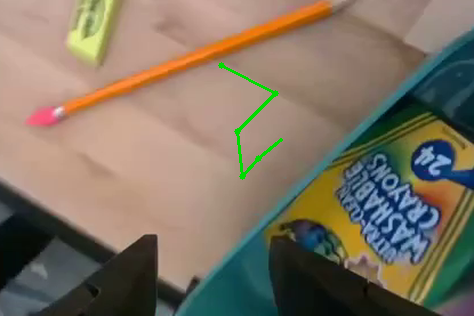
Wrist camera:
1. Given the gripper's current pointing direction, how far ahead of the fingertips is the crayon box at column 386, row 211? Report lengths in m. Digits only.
0.037
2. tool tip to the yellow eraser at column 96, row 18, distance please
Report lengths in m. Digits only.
0.157
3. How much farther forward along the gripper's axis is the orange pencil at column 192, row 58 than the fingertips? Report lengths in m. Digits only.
0.110
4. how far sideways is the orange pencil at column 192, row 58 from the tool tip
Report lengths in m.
0.006 to the left
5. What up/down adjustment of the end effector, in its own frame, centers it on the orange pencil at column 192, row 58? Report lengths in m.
0.050 up
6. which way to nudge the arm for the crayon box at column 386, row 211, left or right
right
